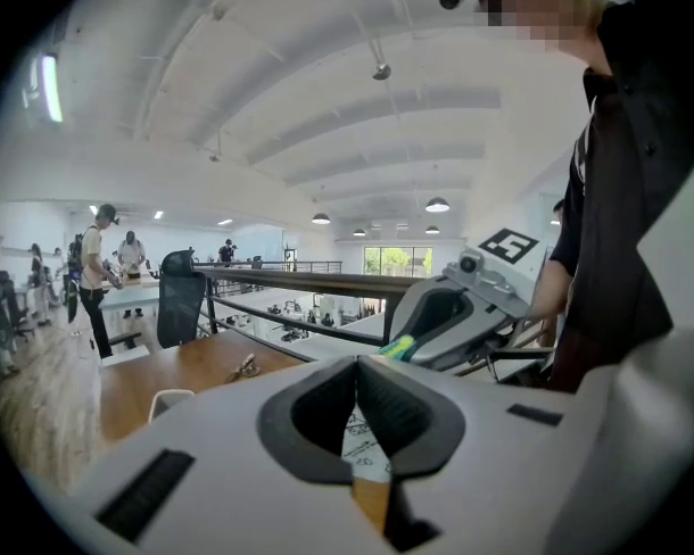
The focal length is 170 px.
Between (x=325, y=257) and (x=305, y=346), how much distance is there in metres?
3.844

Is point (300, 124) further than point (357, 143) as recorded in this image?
No

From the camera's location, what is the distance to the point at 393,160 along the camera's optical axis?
139.37 inches

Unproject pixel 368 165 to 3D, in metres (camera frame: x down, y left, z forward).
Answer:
(-2.818, -0.514, 3.781)

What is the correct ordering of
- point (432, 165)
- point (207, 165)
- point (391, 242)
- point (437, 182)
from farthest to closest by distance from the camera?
1. point (391, 242)
2. point (437, 182)
3. point (432, 165)
4. point (207, 165)

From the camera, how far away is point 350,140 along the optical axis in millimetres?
3030

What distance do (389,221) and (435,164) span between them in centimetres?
266.2

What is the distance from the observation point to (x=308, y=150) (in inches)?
131.81

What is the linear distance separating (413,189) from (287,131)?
3.651m

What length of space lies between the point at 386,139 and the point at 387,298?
3.873 metres

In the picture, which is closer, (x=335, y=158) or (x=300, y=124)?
(x=300, y=124)

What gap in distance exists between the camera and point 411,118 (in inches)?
88.95

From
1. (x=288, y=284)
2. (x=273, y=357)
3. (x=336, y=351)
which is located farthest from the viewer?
(x=336, y=351)

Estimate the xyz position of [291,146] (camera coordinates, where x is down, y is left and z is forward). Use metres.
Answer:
(-2.766, 1.189, 2.970)

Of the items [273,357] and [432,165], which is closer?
[273,357]

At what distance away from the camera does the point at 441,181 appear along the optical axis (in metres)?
4.029

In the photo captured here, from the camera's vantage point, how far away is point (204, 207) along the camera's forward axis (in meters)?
2.974

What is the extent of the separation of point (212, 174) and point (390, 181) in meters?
4.597

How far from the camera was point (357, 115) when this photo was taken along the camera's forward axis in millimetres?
2314

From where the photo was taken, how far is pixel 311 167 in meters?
4.086

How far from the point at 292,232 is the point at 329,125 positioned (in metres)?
3.413

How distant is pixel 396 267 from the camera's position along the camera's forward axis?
5701 mm

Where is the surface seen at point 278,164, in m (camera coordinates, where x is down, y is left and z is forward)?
(-2.934, 1.816, 3.779)
